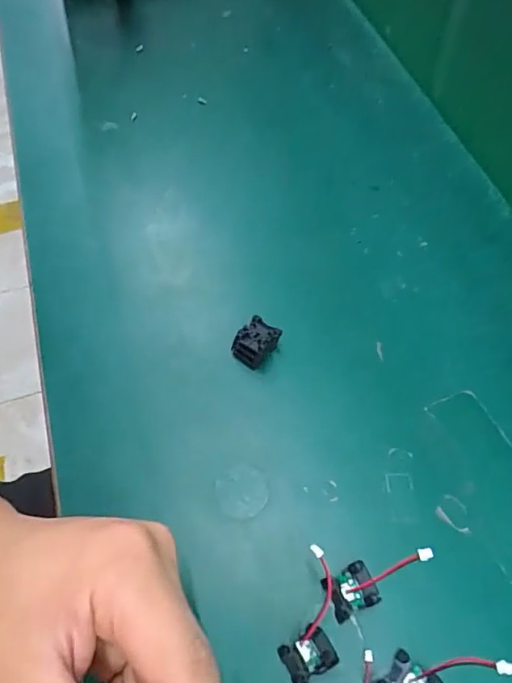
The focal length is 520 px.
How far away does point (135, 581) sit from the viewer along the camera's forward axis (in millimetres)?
157

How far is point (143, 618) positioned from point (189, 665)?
0.018 m

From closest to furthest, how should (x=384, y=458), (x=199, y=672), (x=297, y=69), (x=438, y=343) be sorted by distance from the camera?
(x=199, y=672) → (x=384, y=458) → (x=438, y=343) → (x=297, y=69)

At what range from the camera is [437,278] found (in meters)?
0.355

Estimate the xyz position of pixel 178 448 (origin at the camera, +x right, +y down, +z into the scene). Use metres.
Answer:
(-0.044, 0.061, 0.296)

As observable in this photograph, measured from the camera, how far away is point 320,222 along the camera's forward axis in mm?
378

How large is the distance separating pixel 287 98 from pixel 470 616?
0.418 m

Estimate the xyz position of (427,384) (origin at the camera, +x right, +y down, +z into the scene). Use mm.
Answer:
(104, 26, 313)

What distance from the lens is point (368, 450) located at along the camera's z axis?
0.960 ft

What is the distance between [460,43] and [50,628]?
1692mm

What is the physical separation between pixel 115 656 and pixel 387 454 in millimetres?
173

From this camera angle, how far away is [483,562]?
0.264m

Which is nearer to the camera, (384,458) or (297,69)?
(384,458)

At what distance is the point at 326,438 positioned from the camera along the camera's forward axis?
0.975 ft

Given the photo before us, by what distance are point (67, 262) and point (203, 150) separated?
15.2cm

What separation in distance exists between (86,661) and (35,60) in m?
0.504

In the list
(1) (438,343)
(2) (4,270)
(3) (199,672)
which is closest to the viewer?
(3) (199,672)

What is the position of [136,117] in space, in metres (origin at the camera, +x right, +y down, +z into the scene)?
(-0.102, -0.192, 0.442)

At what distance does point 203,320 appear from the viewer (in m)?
0.342

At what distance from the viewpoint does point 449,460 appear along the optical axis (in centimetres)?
28.9

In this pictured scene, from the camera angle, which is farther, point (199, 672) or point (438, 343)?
point (438, 343)

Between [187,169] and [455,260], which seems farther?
[187,169]

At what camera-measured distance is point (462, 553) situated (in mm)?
267
